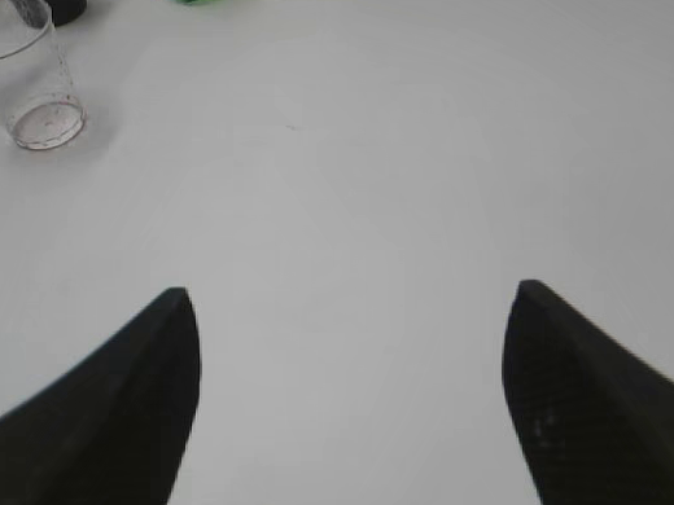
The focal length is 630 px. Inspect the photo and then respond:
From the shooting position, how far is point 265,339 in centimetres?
37.4

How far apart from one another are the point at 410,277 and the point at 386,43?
9.15 inches

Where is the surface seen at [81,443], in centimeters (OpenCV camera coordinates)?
(-2.8, 2.1, 7.4)

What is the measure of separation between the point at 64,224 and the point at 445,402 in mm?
273

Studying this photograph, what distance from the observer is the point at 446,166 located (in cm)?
44.1

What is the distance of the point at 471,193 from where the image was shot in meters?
0.43

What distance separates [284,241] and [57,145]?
0.641ft

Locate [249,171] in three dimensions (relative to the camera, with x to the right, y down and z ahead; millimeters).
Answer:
(-62, -58, 450)

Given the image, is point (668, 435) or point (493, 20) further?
point (493, 20)

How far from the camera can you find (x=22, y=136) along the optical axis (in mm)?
461

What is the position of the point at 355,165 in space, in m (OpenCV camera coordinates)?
(0.013, -0.062, 0.447)

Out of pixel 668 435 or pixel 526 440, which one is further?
pixel 526 440

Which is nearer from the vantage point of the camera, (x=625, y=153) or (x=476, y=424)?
(x=476, y=424)

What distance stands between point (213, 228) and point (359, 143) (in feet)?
0.40

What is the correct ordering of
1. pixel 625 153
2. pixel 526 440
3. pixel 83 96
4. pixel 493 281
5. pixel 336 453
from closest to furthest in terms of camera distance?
pixel 526 440
pixel 336 453
pixel 493 281
pixel 625 153
pixel 83 96

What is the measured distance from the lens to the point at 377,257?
0.40 m

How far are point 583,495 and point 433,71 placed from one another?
17.59 inches

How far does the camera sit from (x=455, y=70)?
0.50 m

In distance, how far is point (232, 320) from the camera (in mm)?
383

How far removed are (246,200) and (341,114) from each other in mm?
104

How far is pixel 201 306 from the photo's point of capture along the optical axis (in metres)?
0.39

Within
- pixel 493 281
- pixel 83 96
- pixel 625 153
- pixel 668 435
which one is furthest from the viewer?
pixel 83 96

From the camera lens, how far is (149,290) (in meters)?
0.40
